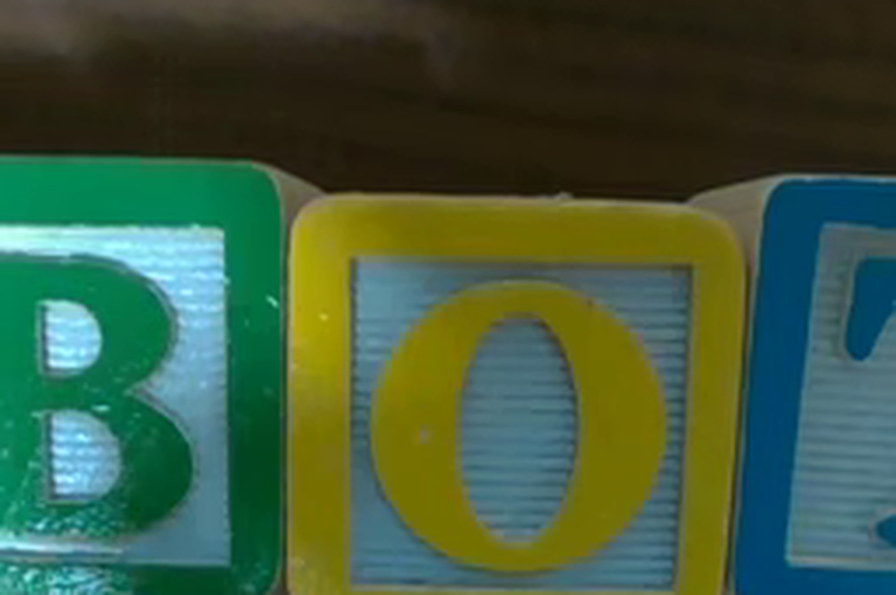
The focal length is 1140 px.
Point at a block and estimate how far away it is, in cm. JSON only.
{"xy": [512, 323], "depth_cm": 7.3}
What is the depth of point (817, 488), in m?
0.07
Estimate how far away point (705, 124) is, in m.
0.10
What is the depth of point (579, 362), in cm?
7.4
